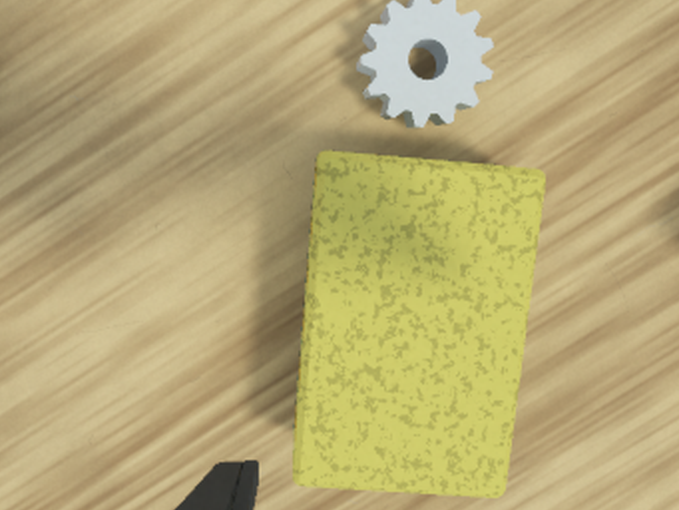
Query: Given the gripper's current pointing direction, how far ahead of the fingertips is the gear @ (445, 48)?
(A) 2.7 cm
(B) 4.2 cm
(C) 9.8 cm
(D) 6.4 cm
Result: C
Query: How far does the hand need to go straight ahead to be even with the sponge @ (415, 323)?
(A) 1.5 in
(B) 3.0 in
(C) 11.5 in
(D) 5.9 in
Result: B
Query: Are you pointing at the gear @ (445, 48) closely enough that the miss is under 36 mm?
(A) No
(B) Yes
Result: A
